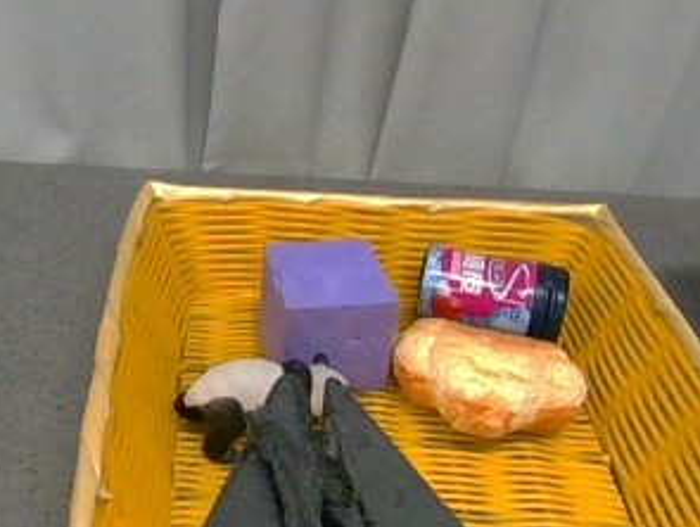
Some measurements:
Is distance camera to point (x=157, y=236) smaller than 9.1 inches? no
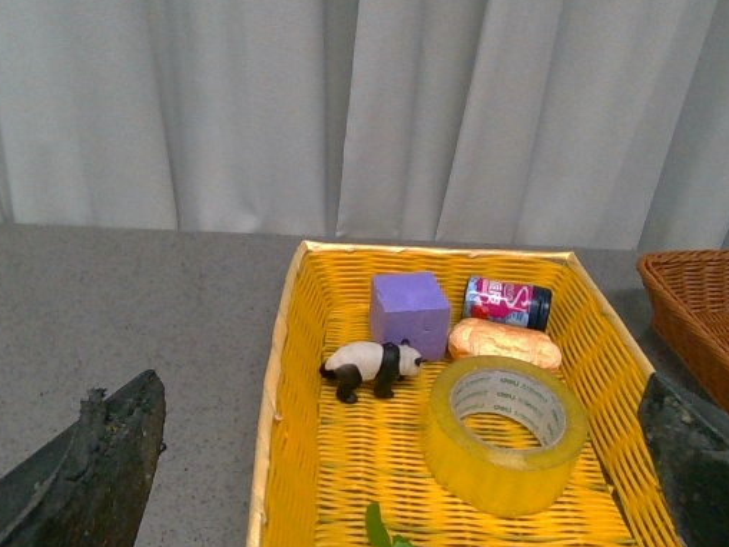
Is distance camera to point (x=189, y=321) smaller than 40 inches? yes
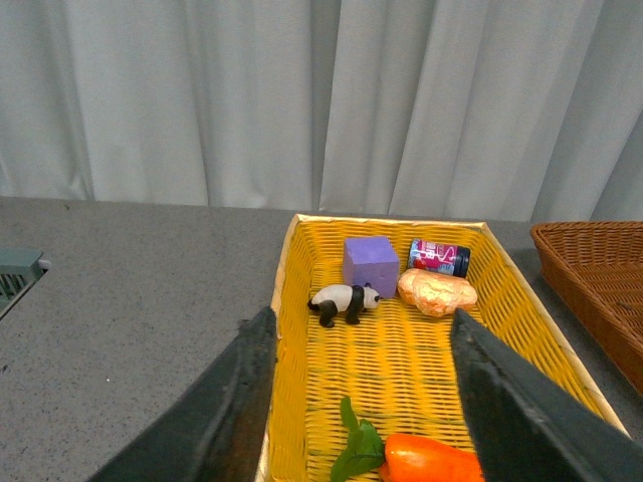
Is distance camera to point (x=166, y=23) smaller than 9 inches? no
